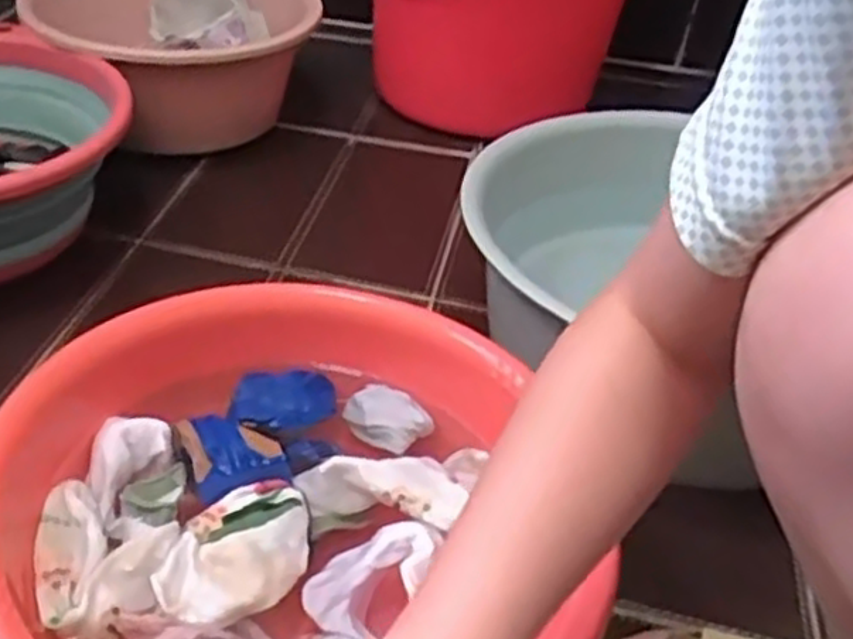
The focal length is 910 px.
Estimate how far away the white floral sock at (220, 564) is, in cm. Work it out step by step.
Opposite edges: (152, 574), (304, 573)
Real span ≈ 9.0 cm
Apparent span = √((304 − 152)² + (574 − 573)²) = 152 px
Distance = focal length × real span ÷ apparent span = 910 × 9.0 ÷ 152 = 53.9 cm
